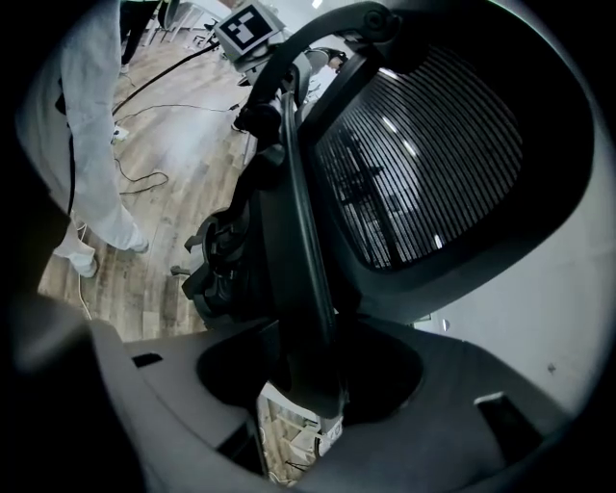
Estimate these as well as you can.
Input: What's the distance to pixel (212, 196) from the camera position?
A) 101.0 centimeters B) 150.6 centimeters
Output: A)
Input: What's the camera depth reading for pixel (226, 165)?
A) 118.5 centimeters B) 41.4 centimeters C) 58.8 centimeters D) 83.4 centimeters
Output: A)
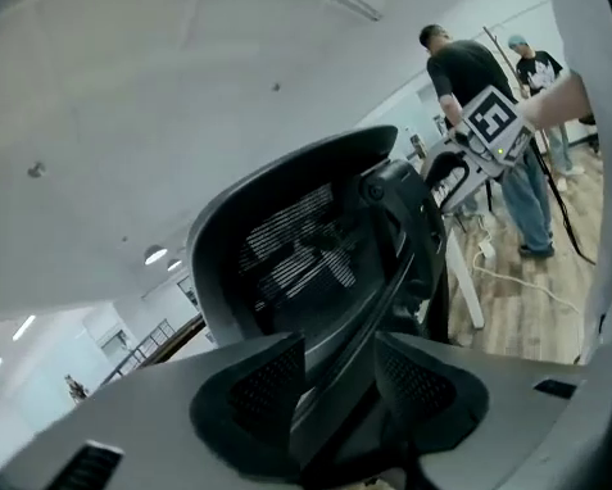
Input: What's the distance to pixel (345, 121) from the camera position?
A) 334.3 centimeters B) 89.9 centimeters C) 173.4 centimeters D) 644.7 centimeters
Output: A)
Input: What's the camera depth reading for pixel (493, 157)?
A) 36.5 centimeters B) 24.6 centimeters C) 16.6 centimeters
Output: C)
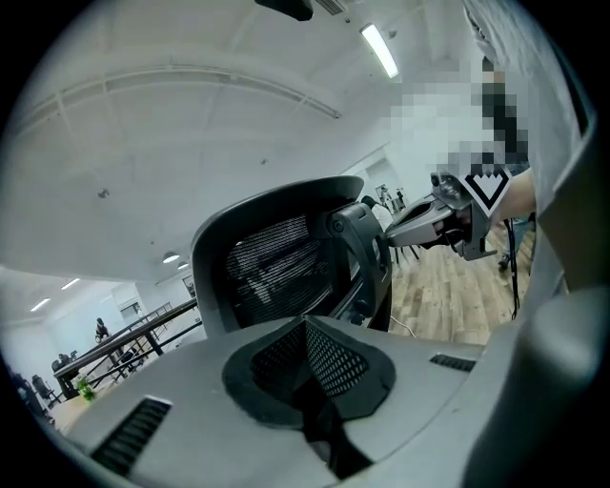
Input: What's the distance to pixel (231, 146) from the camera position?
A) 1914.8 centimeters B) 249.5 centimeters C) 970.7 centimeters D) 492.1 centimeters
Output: B)
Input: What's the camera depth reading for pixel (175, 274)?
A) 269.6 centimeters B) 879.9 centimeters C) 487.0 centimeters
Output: C)
